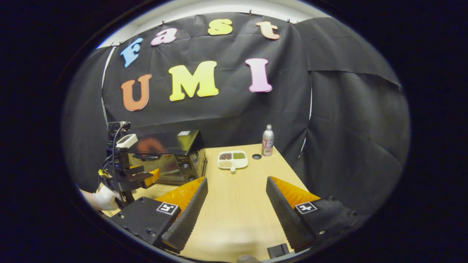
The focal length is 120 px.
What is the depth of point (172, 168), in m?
0.382
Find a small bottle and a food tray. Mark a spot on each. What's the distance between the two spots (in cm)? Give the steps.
Small bottle: pixel (268, 135), depth ≈ 58.3 cm
Food tray: pixel (231, 160), depth ≈ 59.5 cm
Gap across the image ≈ 24.1 cm
Depth gap = 59.5 - 58.3 = 1.2 cm
Total distance = √(gap across the image² + depth gap²) = √(24.1² + 1.2²) = 24.1 cm
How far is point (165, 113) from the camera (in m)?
0.705
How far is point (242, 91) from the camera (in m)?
0.715
